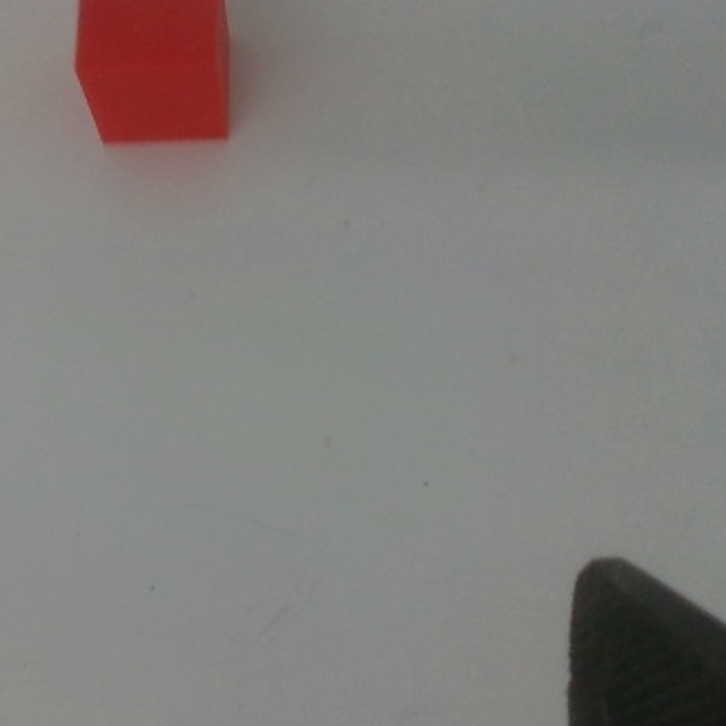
Input: How far must the end effector move forward until its tips are level with the red cube located at (154, 45)? Tell me briefly.
Output: 0.29 m or so.
Input: does the tool need to go right to center on the red cube located at (154, 45)
Output: no
Input: Would you say the end effector should go up or down, in its camera view, to point directly at the red cube located at (154, 45)? Tell me briefly.
Output: Go up.
